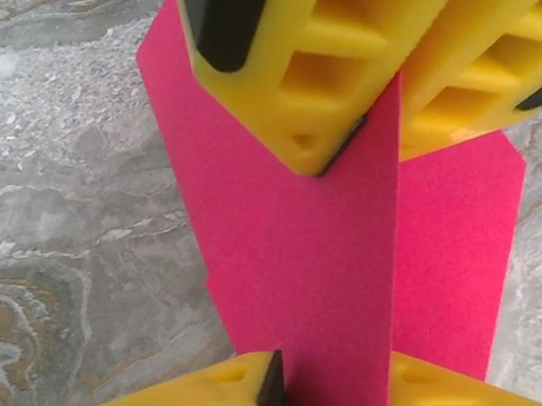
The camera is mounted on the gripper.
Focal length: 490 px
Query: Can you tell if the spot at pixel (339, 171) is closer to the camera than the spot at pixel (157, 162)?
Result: yes
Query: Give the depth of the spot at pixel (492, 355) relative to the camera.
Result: 115 mm
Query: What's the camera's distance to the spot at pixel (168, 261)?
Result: 139 mm
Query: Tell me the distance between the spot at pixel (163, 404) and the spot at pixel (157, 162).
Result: 96 mm
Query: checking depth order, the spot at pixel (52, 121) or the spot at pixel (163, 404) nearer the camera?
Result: the spot at pixel (163, 404)
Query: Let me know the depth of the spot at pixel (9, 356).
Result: 134 mm
